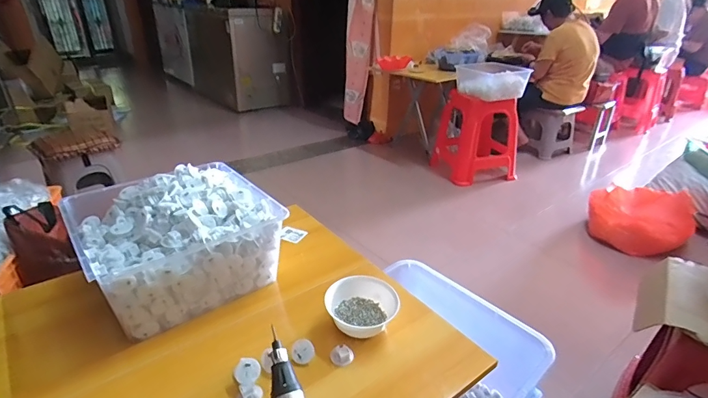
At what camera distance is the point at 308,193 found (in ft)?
7.563

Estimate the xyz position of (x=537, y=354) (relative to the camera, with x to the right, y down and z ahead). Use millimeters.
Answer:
(419, 354, 923)

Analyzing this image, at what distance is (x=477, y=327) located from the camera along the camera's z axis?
42.13 inches

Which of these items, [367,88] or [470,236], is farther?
[367,88]

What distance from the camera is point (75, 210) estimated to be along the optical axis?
706mm

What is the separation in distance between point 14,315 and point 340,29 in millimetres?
2231

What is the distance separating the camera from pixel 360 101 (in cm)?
255.9

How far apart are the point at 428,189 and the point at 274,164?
927 mm

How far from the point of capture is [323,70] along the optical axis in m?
2.755

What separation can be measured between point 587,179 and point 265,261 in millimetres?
2247

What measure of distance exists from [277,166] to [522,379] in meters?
1.713

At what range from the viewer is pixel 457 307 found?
108.6cm

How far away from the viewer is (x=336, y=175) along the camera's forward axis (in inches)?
96.44

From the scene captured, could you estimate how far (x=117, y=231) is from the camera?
0.648 metres

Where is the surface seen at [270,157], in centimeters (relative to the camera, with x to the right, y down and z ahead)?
(-49.1, -24.6, 237.6)

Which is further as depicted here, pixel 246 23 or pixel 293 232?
pixel 246 23

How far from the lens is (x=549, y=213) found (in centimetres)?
178.5

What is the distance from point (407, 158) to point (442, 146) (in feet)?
0.822

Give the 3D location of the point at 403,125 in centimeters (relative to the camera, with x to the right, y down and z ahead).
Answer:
(30.0, -44.7, 247.1)

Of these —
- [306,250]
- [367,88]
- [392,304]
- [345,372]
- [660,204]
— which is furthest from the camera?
[367,88]

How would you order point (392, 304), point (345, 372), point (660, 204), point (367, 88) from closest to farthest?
point (345, 372) → point (392, 304) → point (660, 204) → point (367, 88)

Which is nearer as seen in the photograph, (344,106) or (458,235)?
(458,235)

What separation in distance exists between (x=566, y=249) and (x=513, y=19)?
162.3 cm
